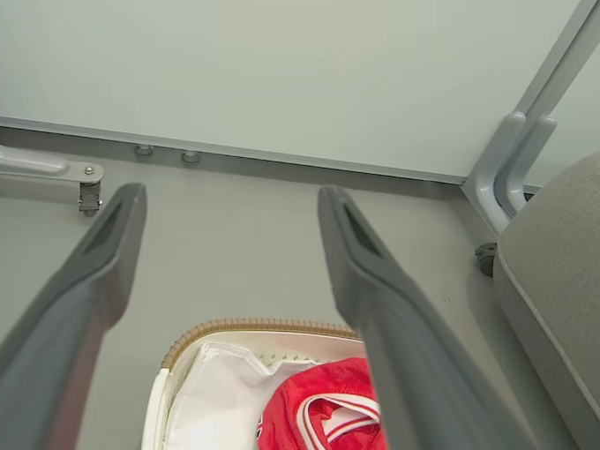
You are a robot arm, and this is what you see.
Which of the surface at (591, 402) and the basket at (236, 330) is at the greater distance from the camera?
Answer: That would be the surface at (591, 402).
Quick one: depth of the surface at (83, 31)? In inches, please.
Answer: 23.0 in or so.
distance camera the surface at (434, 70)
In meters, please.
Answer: It's roughly 0.746 m from the lens.
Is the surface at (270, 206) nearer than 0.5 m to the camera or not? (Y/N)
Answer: N
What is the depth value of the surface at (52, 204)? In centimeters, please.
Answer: Its depth is about 66.3 cm.
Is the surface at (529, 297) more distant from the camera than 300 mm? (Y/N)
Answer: Y
